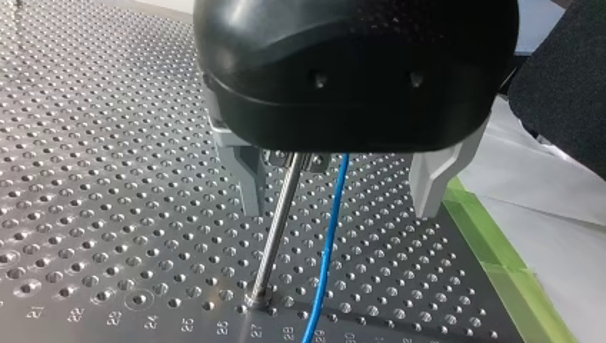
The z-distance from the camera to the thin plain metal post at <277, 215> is 237 millimeters.
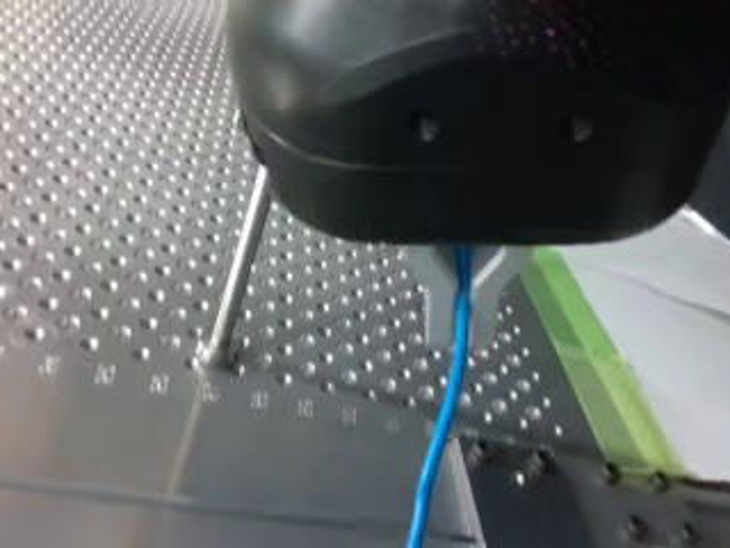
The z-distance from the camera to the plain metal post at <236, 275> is 284 millimeters.
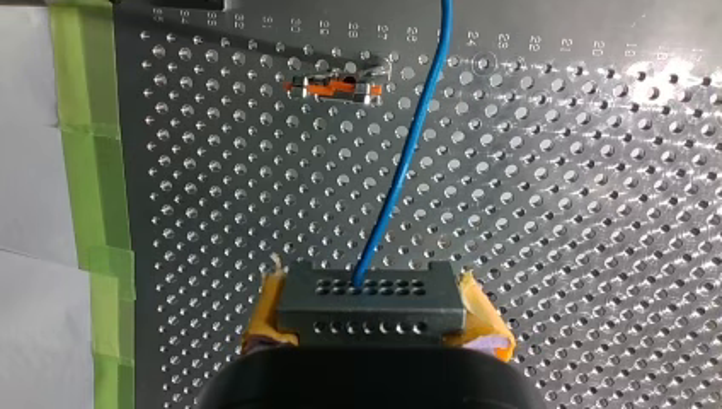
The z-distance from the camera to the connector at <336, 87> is 203 millimeters.
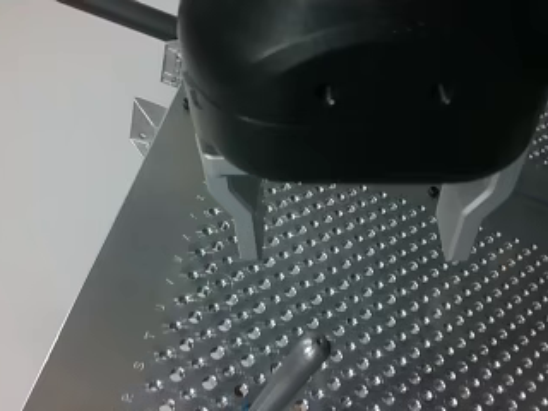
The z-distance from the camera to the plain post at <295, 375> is 190 millimeters.
